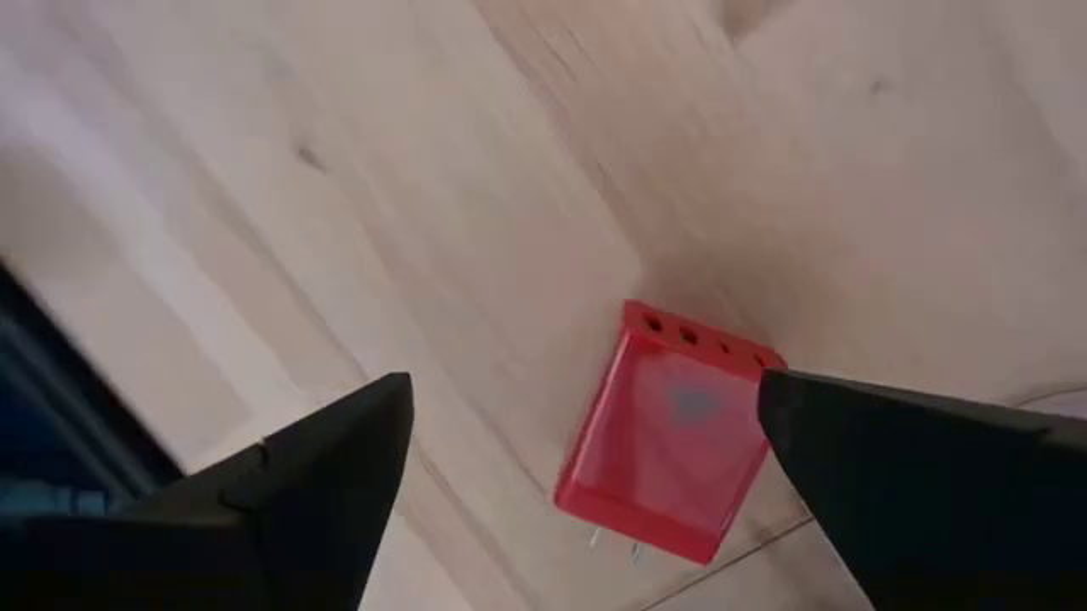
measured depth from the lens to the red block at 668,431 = 14 centimetres
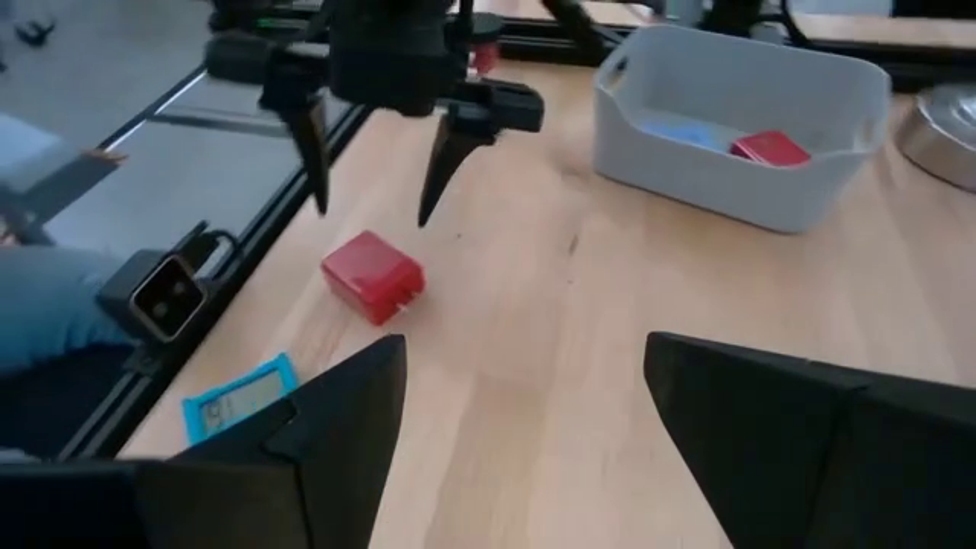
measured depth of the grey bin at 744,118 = 46 centimetres
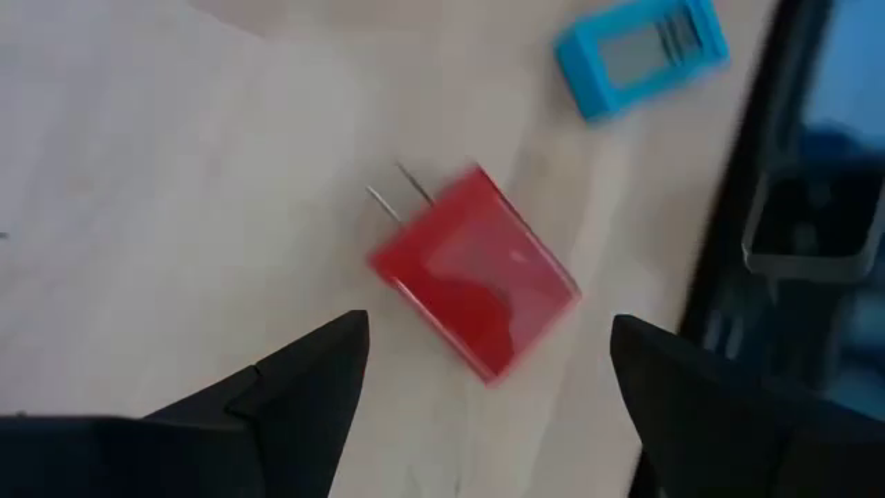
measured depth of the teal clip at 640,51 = 17 centimetres
